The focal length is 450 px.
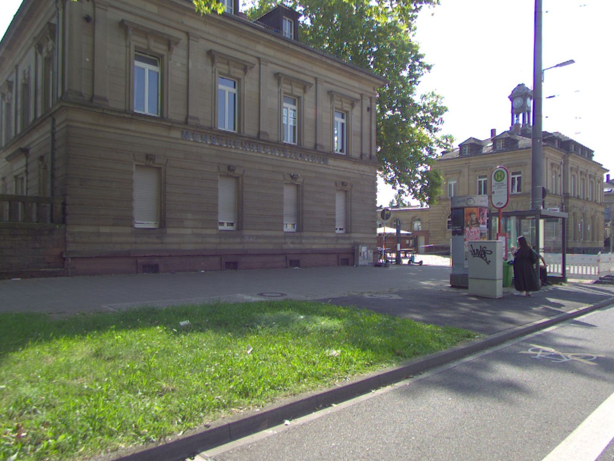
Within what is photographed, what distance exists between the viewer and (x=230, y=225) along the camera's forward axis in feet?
59.4

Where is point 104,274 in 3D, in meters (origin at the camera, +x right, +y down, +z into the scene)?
(-6.44, 1.35, 13.76)

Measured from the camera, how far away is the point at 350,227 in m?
23.0

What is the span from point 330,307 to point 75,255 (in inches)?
367

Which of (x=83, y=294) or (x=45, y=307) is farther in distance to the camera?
(x=83, y=294)

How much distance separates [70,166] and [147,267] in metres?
4.06

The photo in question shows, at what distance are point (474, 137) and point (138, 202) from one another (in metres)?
42.9

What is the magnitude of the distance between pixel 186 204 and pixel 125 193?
234 cm

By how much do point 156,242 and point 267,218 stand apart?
5181mm

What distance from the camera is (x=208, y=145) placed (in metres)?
17.0

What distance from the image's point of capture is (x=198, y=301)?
851 centimetres

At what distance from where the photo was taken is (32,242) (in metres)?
12.7

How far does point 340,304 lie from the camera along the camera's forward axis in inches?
366

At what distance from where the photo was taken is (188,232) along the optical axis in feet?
53.8

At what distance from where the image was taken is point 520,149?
4572cm

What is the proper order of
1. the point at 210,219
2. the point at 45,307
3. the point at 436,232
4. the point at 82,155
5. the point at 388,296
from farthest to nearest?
the point at 436,232
the point at 210,219
the point at 82,155
the point at 388,296
the point at 45,307

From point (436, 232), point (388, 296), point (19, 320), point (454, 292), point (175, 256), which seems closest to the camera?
point (19, 320)

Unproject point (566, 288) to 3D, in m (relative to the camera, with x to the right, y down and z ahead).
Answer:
(7.89, 1.72, 14.26)

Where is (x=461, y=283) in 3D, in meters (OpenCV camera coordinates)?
(4.74, 1.59, 14.23)

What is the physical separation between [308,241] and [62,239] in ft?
35.0

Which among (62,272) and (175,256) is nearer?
(62,272)

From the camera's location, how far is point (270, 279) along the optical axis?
14.3 metres
